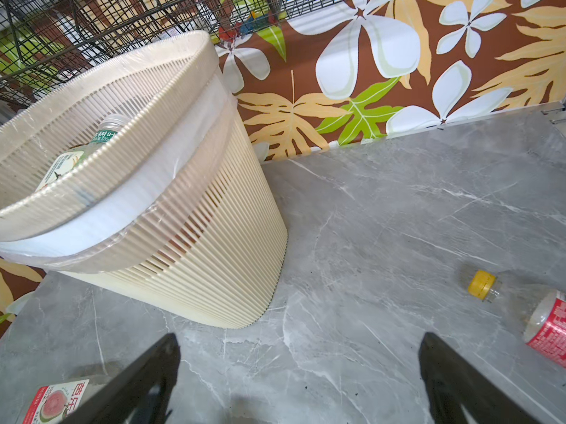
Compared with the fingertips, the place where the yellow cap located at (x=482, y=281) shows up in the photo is higher.
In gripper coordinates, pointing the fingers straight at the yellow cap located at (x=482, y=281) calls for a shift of 210 mm to the right and 100 mm down.
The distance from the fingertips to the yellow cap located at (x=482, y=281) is 275 mm.
